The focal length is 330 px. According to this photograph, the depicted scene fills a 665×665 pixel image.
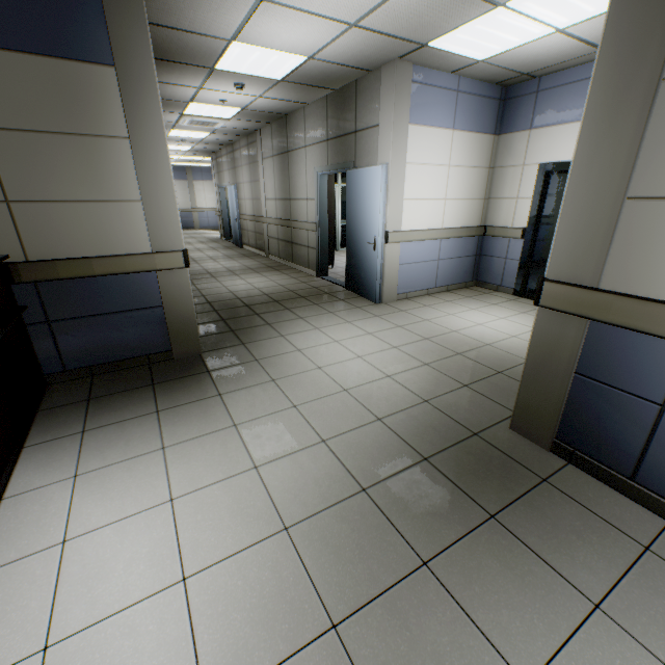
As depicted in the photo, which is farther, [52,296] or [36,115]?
[52,296]

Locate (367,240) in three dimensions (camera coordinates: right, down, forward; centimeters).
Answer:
(56, -147, 532)

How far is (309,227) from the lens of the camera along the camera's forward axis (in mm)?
7219

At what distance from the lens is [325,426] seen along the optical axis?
254 cm

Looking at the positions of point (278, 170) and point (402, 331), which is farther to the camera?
point (278, 170)

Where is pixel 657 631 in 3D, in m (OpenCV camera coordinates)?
(1.30, 1.20, 1.33)

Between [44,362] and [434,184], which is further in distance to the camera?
[434,184]

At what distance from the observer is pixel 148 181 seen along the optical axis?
299 cm

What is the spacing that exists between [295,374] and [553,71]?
5614 mm

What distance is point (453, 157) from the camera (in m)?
5.32

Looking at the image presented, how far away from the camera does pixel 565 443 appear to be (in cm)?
219

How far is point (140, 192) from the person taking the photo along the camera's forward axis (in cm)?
299

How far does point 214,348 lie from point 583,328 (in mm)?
3439

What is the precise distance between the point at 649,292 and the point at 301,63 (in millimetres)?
4856

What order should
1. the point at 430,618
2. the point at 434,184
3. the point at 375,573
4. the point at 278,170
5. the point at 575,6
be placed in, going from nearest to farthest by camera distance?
the point at 430,618 < the point at 375,573 < the point at 575,6 < the point at 434,184 < the point at 278,170

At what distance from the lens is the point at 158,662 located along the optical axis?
1.25m

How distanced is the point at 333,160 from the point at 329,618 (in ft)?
20.8

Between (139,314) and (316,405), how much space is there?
203 centimetres

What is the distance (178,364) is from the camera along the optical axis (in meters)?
3.51

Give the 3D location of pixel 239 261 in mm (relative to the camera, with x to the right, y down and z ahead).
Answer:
(-2609, -1997, 9328)

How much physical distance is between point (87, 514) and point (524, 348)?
4.17 meters

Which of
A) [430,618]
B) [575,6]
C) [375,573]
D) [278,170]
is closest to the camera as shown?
[430,618]

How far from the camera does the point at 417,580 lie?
151 centimetres
